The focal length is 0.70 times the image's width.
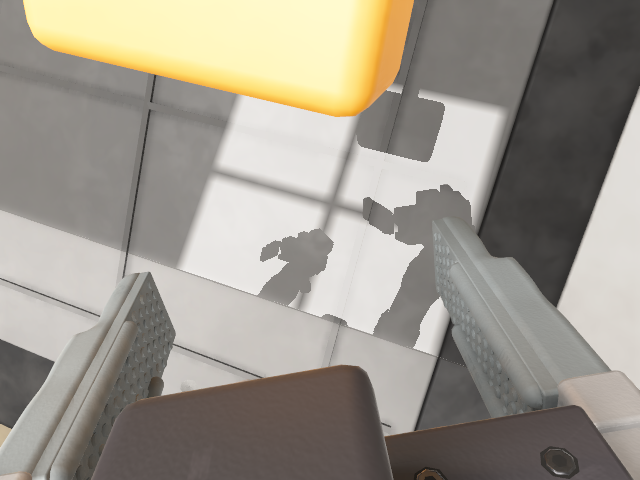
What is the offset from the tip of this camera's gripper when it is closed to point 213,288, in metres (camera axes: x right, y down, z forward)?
(-0.092, 0.032, 0.268)

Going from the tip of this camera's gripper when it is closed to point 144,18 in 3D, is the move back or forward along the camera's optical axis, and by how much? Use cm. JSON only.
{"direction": "back", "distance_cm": 4.9}

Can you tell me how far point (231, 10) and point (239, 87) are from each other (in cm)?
1.7

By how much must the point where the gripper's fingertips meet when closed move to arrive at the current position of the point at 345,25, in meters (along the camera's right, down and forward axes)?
(0.013, -0.059, -0.063)

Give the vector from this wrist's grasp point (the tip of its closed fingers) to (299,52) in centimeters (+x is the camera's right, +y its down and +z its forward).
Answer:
(0.3, -5.5, -5.7)

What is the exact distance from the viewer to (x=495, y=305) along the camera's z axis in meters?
0.107

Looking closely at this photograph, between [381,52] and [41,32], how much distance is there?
3.61 inches

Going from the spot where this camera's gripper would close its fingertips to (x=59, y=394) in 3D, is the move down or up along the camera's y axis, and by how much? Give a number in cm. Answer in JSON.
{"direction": "down", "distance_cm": 2.2}

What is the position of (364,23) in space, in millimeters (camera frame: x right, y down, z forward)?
(9, -45, 94)

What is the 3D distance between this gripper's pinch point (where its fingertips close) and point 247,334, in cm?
28.2

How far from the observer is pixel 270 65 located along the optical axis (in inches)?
4.11

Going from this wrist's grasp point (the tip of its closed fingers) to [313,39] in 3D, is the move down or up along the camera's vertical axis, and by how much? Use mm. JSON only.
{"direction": "up", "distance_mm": 57}

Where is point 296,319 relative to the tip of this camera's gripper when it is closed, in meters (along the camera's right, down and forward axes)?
(-0.013, 0.058, 0.250)

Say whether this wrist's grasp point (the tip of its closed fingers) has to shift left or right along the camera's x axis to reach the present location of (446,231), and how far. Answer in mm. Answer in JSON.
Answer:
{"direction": "right", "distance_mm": 47}

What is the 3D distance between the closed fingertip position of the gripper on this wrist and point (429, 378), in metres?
0.269

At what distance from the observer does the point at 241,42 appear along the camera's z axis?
10.4 centimetres

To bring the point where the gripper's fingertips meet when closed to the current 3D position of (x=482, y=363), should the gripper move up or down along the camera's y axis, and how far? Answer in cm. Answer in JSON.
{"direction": "down", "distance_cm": 1.9}

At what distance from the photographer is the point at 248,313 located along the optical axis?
1.376 feet

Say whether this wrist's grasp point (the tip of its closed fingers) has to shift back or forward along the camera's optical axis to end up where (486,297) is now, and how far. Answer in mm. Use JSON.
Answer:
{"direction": "back", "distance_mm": 47}

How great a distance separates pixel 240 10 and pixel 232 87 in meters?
0.018
